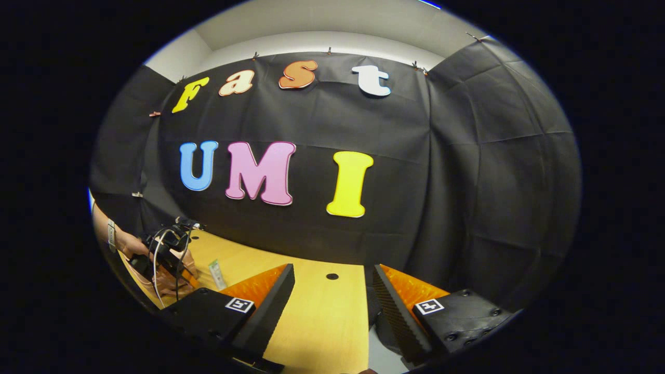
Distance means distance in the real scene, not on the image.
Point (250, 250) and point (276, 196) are 38.8 centimetres apart.
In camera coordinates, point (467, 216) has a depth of 47.4 centimetres.
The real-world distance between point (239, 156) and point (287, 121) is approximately 29.2 centimetres.
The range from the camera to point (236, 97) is 64.9 centimetres.
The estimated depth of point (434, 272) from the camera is 54.8 centimetres.
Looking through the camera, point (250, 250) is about 75.2 centimetres away.
